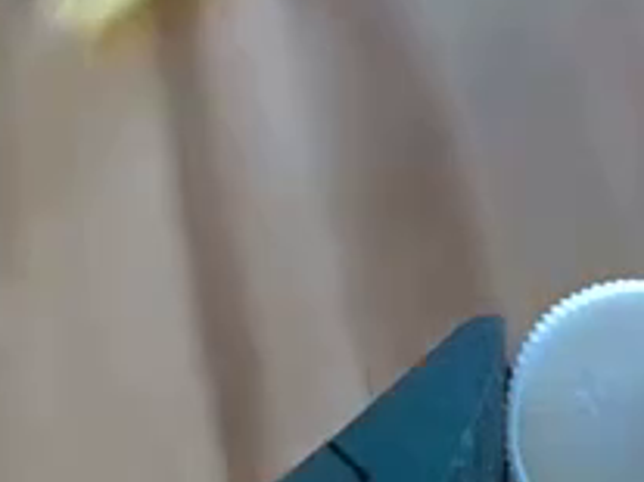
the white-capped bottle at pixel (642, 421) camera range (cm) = 8.9
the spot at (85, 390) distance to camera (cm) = 31.8
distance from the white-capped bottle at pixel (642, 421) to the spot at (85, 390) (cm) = 24.9
